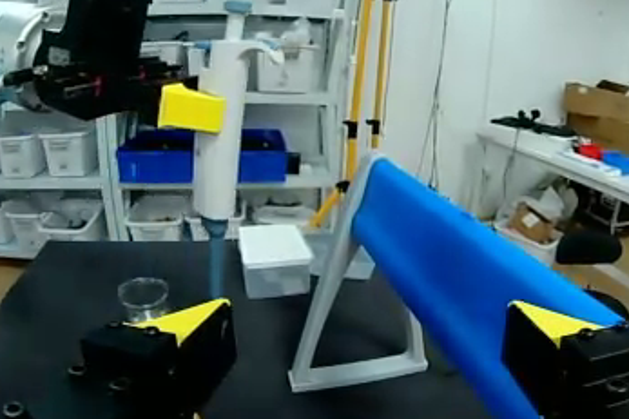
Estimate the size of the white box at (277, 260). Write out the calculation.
Real size: about 10.3 cm
Edge pixels: (241, 264), (310, 257)
Size in pixels = sqrt((310 - 241)^2 + (264 - 257)^2) = 69 px
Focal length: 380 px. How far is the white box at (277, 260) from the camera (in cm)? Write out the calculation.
Depth = focal length * real size / size in pixels = 380 * 10.3 / 69 = 56.7 cm
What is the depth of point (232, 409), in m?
0.332
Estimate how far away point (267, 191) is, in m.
2.257
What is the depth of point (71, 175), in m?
1.515
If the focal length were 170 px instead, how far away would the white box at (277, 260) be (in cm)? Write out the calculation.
Depth = focal length * real size / size in pixels = 170 * 10.3 / 69 = 25.4 cm
